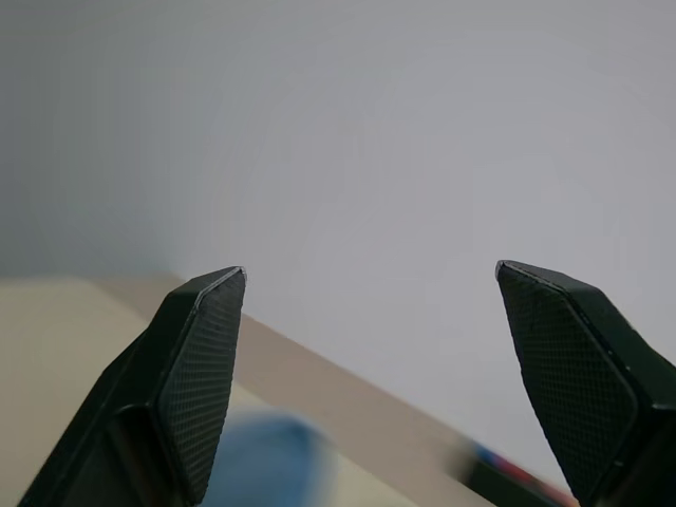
Input: How far does pixel (x=575, y=420) lie from the point of view of this shot?
Output: Approx. 69 millimetres
Input: How far is pixel (x=153, y=342) from where the picture was taken?
Output: Approx. 65 millimetres
Input: What is the depth value of pixel (x=237, y=285)?
Output: Approx. 99 millimetres
Input: Camera-to-pixel (x=589, y=288) range?
Output: Approx. 73 millimetres
Input: Please determine how far apart pixel (x=179, y=410) and pixel (x=589, y=288) are.
Output: Approx. 72 millimetres
